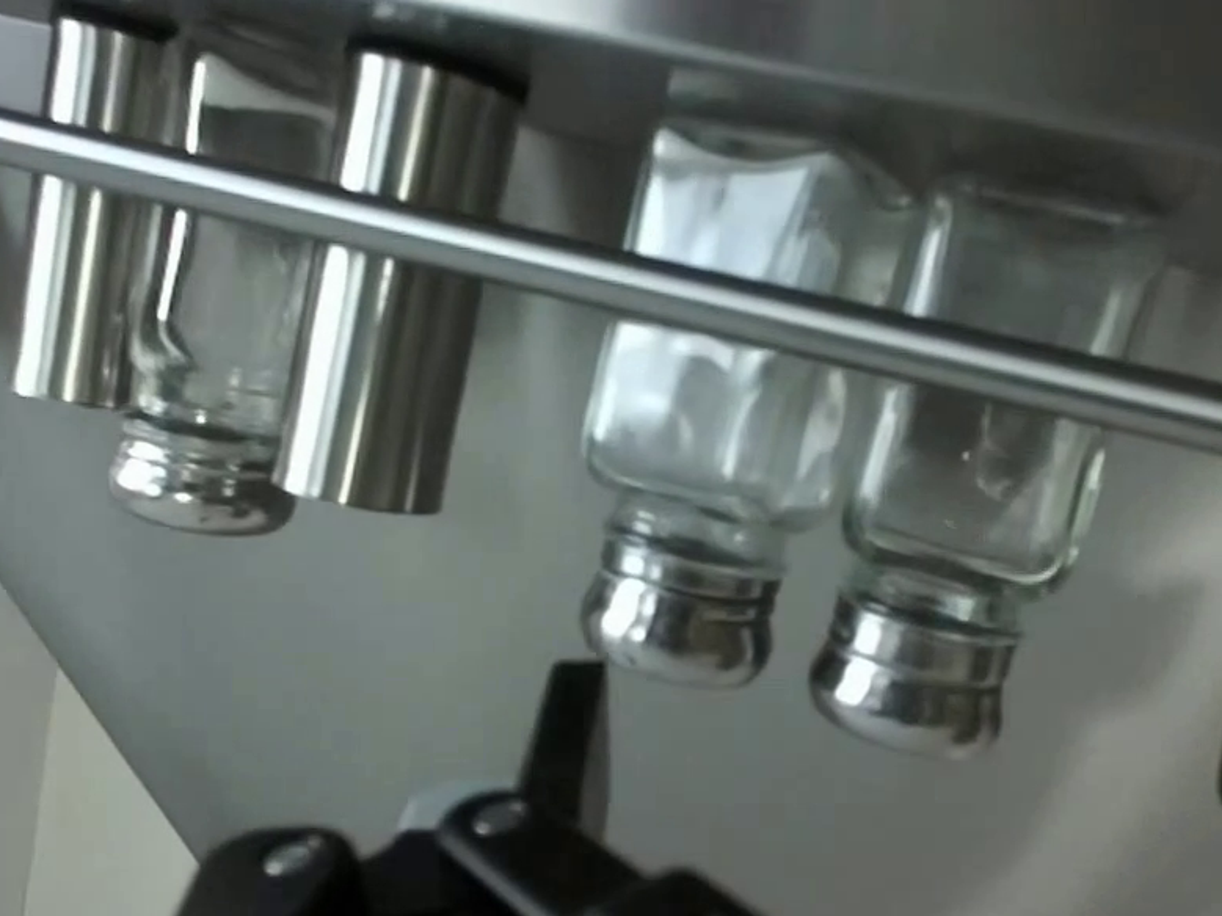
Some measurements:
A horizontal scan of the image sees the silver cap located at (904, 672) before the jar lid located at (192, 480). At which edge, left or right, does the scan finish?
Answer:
left
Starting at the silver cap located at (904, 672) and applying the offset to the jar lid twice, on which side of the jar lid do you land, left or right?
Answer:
left
